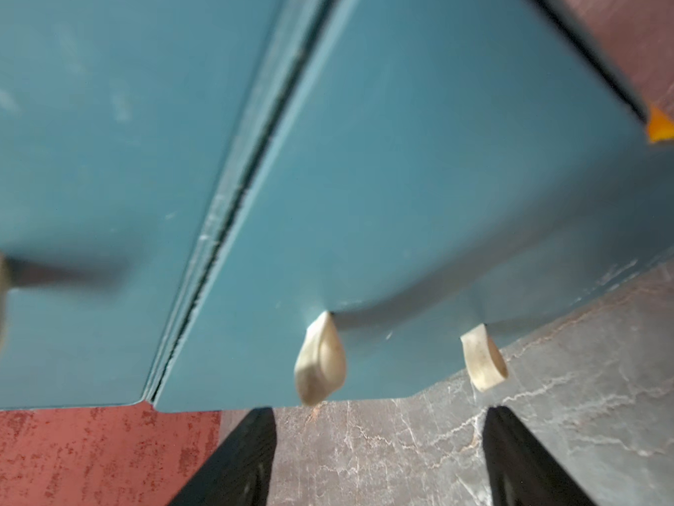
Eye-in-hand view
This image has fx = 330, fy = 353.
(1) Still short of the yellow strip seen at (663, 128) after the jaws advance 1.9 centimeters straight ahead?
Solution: No.
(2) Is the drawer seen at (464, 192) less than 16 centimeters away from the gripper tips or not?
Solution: Yes.
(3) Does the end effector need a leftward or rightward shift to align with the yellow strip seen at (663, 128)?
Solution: With the gripper as reference, the yellow strip seen at (663, 128) sits to the right.
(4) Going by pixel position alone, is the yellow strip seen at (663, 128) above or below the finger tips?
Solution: The yellow strip seen at (663, 128) appears above the finger tips in the picture.
